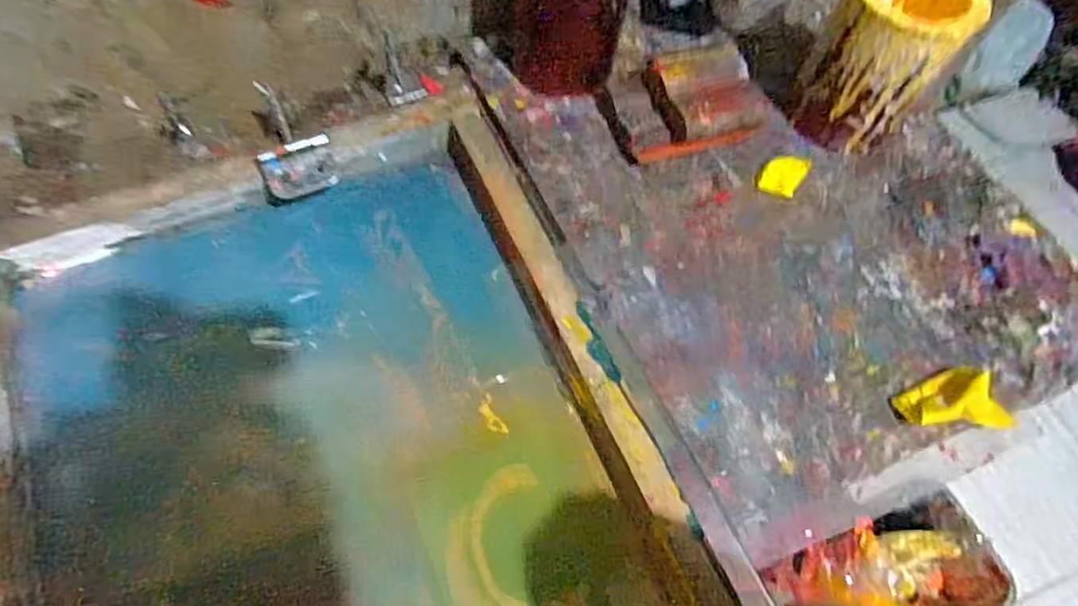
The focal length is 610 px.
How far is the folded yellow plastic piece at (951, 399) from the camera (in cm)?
49.6
